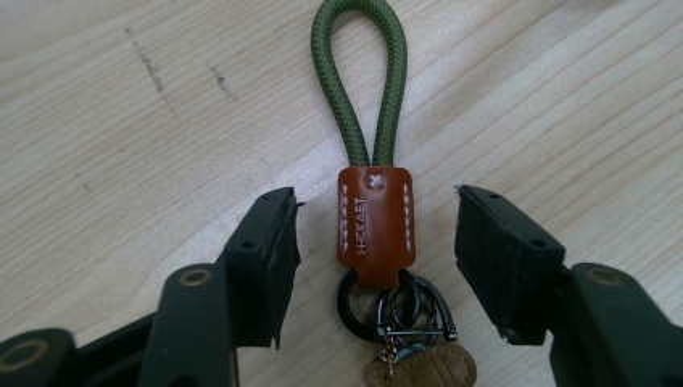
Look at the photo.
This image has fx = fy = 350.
the camera and the keychain at x=374, y=218 more than 20 cm apart?
no
Range to the small tan charm at x=422, y=366? Reply in plain English.
The small tan charm at x=422, y=366 has a depth from the camera of 11.1 cm.
Estimate the true distance between the point at x=666, y=139 and the point at x=26, y=116. Reply in plain English.
The segment joining the point at x=666, y=139 and the point at x=26, y=116 has a length of 23.6 cm.
Measure the small tan charm at x=422, y=366 to the keychain at x=374, y=218, straight line. Reply in plain English.
Going straight from the small tan charm at x=422, y=366 to the keychain at x=374, y=218 covers 5.0 cm.
Report the depth value at the point at x=434, y=229. Reply in plain English.
The distance from the camera to the point at x=434, y=229 is 12.3 cm.
